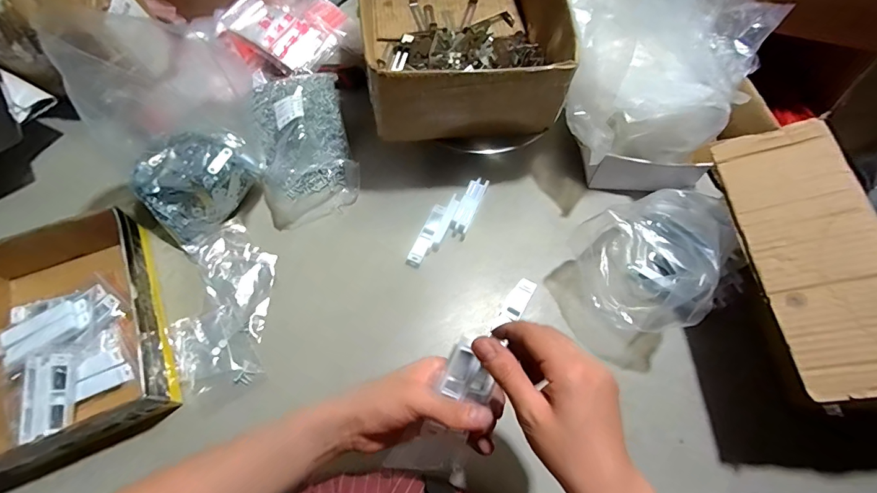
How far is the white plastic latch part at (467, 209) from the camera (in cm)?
61.7
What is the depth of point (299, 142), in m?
0.577
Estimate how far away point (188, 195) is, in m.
0.548
